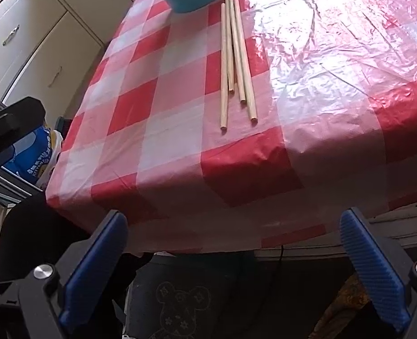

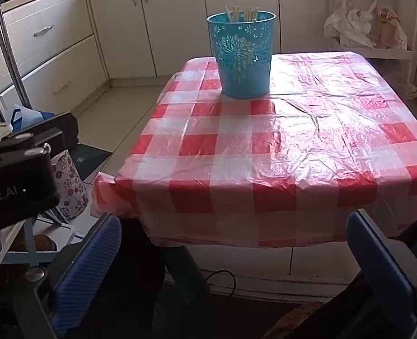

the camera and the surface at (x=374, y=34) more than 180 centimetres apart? no
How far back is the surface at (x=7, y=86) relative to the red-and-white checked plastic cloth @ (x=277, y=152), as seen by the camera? 59.6 centimetres
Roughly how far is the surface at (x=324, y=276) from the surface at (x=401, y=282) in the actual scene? 69.0 centimetres
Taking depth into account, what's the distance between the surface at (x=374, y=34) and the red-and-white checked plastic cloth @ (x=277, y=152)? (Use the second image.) 99.9 centimetres
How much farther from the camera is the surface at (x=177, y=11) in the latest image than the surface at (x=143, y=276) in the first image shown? 59.1 centimetres
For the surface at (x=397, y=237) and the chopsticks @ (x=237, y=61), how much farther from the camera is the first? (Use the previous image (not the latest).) 22.2 centimetres
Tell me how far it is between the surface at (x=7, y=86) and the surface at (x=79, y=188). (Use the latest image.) 63.3 centimetres
